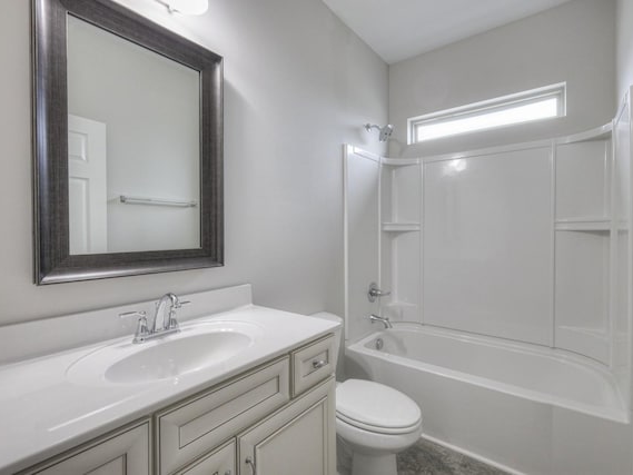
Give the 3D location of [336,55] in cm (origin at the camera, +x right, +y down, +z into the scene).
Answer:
(14, -127, 217)

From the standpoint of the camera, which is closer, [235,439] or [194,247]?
[235,439]

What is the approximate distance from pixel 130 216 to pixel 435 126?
2475 mm

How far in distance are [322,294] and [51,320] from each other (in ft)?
4.44

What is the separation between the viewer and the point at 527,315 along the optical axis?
219 cm

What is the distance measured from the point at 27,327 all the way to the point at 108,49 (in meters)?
0.91

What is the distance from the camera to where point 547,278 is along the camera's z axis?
2116 mm

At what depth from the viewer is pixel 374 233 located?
8.48ft

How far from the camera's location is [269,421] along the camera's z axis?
3.07 ft

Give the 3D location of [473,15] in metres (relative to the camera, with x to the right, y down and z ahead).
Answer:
(1.09, -1.55, 2.14)

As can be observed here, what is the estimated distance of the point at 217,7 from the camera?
55.4 inches

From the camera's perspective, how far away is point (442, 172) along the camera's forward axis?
100 inches

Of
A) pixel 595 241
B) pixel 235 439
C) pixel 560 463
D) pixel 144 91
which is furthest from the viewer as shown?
pixel 595 241

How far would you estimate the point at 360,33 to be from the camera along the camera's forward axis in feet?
7.79

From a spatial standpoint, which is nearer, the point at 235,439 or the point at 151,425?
the point at 151,425

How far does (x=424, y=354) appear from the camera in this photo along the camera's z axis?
2.52m

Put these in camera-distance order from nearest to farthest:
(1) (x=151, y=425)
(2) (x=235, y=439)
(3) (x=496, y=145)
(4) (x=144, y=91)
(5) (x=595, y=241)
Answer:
(1) (x=151, y=425) < (2) (x=235, y=439) < (4) (x=144, y=91) < (5) (x=595, y=241) < (3) (x=496, y=145)

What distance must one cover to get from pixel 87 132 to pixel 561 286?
2697 mm

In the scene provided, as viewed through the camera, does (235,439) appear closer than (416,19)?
Yes

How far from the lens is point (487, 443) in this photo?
1.68 meters

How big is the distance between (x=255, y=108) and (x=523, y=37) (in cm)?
205

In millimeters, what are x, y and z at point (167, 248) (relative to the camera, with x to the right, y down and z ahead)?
(-583, 44, 1255)

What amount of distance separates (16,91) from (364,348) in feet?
7.00
